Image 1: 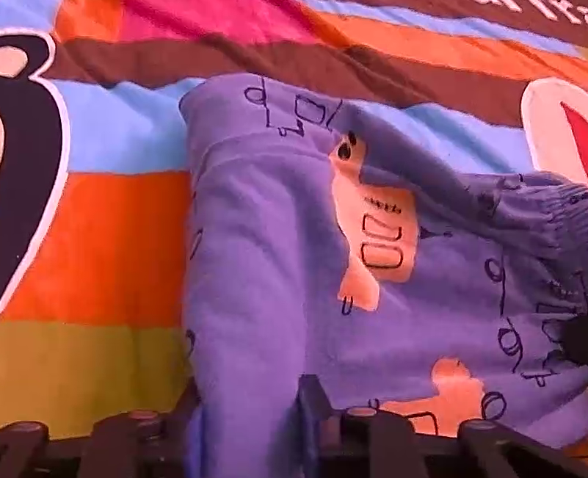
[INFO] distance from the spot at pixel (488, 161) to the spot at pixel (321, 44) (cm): 14.7
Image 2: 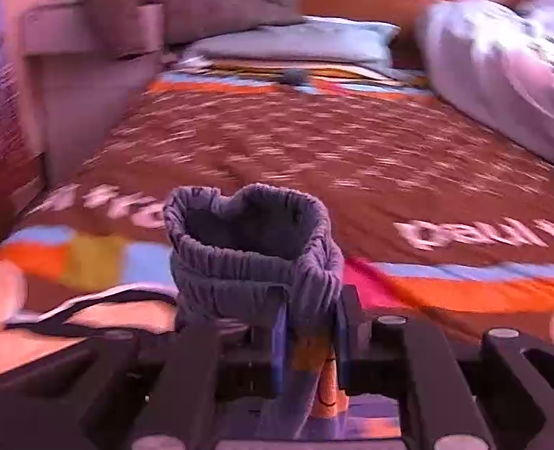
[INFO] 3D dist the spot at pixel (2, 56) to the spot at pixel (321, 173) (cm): 81.6
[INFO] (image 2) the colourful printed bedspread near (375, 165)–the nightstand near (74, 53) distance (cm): 102.6
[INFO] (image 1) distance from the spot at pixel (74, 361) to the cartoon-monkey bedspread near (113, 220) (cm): 7.6
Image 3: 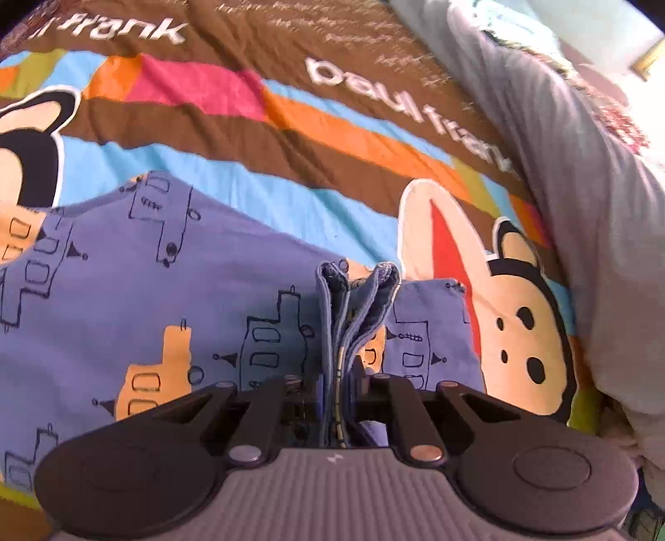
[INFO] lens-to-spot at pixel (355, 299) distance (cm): 14.9
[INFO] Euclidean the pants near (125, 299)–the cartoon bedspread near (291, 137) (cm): 20.4
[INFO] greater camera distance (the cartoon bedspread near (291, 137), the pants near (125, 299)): cartoon bedspread
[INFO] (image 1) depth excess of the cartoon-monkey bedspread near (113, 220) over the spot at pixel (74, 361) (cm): 5.1
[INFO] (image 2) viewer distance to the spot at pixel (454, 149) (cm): 90.7
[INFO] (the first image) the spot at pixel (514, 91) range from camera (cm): 37.3
